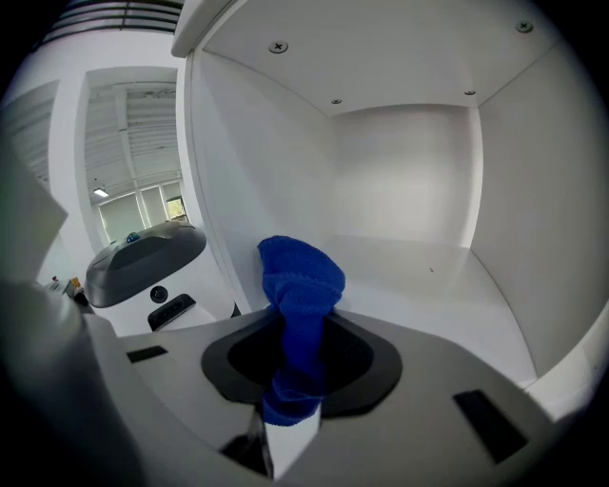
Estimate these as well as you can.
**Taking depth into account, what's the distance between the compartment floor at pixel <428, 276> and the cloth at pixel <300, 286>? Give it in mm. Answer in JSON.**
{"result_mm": 164}

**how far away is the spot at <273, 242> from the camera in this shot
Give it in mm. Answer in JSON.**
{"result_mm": 100}

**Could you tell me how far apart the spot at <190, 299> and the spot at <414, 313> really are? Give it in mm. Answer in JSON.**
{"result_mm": 565}

